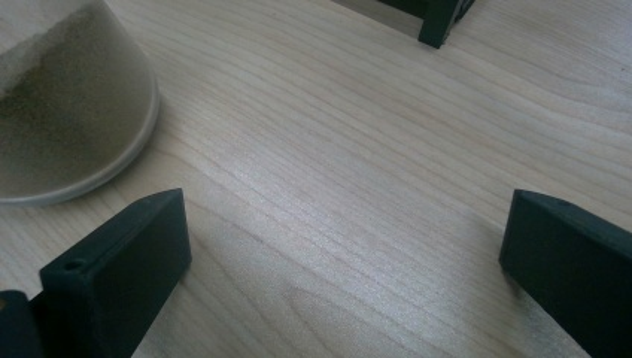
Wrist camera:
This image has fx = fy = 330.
Operator: please estimate depth for the cylinder at column 66, row 112
Answer in inches.
Robot: 5 in
Operator: Is the surface at column 219, row 52 more distant from the camera than 20 in?
Robot: no
Operator: Along the viewing direction, how far away is the surface at column 361, row 258? Answer in inches.
Robot: 6 in
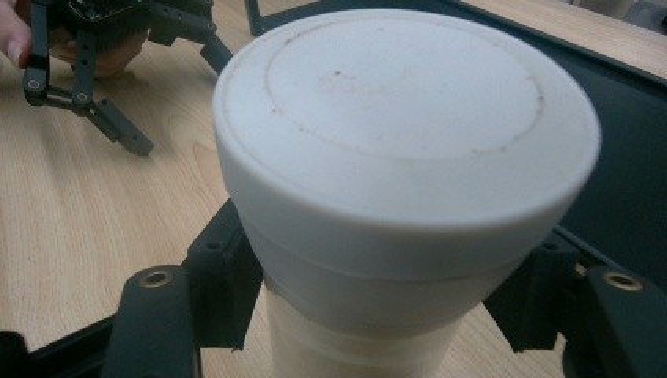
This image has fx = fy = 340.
Operator: please estimate depth for the surface at column 134, row 30
Answer in inches.
Robot: 9 in
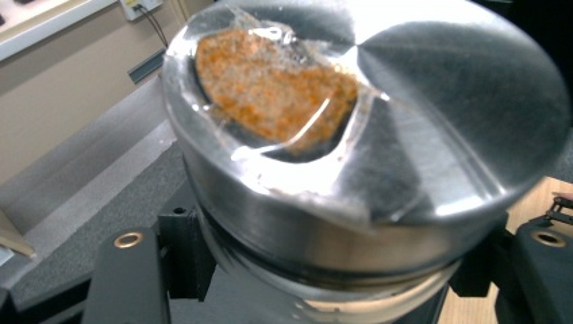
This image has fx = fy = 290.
Operator: please estimate depth for the surface at column 61, row 135
Answer in inches.
Robot: 44 in
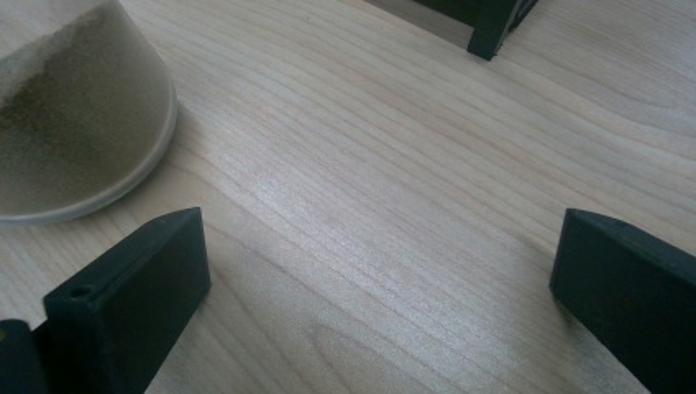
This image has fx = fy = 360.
Operator: please estimate depth for the white frosted jar at column 66, row 115
Answer in inches.
Robot: 5 in
